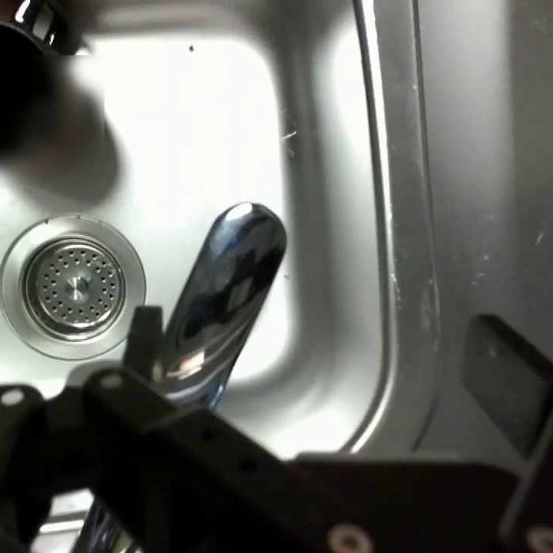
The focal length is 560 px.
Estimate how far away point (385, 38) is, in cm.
31.0
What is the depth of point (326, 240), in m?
0.426
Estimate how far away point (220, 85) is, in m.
0.449
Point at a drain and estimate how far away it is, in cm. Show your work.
Position in the image: (71, 281)
Opposite edges: (38, 350), (102, 223)
Span in pixels = √((102 - 38)² + (350 - 223)²) = 142 px
Actual span ≈ 12.0 cm
Distance from the camera = focal length · actual span / span in pixels = 560 · 12.0 / 142 = 47.3 cm
